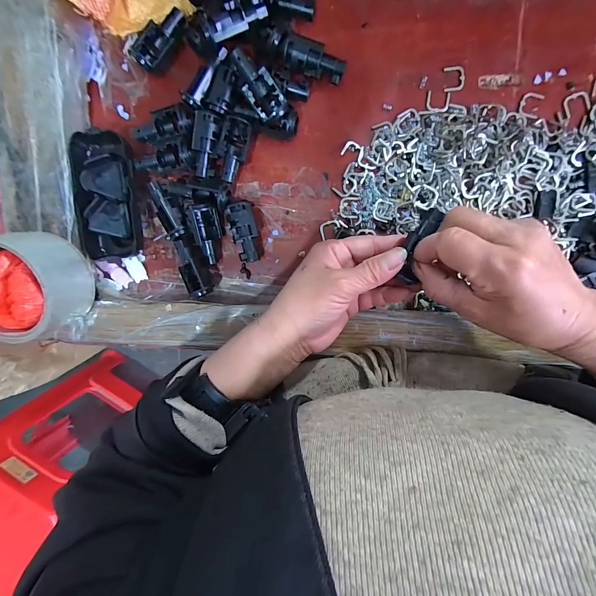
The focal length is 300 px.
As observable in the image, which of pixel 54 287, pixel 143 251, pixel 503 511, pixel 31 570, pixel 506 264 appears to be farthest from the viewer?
pixel 143 251

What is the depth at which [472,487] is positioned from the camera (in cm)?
11.2

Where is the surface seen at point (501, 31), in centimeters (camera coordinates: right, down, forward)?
(16.8, -21.9, 25.1)

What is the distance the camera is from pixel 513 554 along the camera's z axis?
96 millimetres

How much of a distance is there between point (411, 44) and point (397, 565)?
1.149ft

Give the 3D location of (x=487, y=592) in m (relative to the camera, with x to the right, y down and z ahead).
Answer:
(0.059, 0.092, 0.092)

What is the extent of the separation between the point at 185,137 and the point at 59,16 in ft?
0.448

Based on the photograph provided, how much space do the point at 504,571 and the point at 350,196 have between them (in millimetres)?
255

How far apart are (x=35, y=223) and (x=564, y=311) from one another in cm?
40.7

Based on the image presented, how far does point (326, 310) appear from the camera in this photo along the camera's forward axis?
200 millimetres

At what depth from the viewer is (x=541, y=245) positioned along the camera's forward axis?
15.9 cm

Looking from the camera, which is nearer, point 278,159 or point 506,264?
point 506,264

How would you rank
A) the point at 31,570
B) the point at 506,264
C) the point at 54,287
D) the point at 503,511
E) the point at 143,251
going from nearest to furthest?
the point at 503,511
the point at 506,264
the point at 31,570
the point at 54,287
the point at 143,251

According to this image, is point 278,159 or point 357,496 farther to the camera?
point 278,159

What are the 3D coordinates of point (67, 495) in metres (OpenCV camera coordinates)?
(-0.158, 0.136, 0.209)

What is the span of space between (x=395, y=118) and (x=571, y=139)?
146 mm

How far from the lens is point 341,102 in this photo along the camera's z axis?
0.885 feet

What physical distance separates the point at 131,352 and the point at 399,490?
3.863 ft

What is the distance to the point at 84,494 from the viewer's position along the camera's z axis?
0.684ft

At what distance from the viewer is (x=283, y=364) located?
22.3cm

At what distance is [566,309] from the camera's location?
0.167m

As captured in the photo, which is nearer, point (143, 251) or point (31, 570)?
point (31, 570)

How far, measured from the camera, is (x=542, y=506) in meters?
0.103
